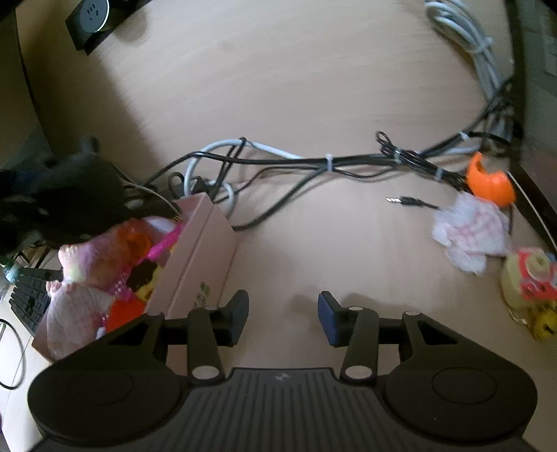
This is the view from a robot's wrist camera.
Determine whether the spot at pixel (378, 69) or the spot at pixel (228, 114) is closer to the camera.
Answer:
Comparing the spot at pixel (378, 69) with the spot at pixel (228, 114), the nearer to the camera is the spot at pixel (378, 69).
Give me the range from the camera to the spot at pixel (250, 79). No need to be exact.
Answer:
The spot at pixel (250, 79) appears at a camera distance of 0.26 m.
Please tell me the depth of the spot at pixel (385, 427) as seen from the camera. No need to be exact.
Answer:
The estimated depth of the spot at pixel (385, 427) from the camera is 0.04 m.
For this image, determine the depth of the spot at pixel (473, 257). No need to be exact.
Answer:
The spot at pixel (473, 257) has a depth from the camera of 0.15 m.
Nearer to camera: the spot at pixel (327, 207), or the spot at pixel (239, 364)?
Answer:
Weighing the spot at pixel (327, 207) against the spot at pixel (239, 364) for camera distance, the nearer is the spot at pixel (239, 364).
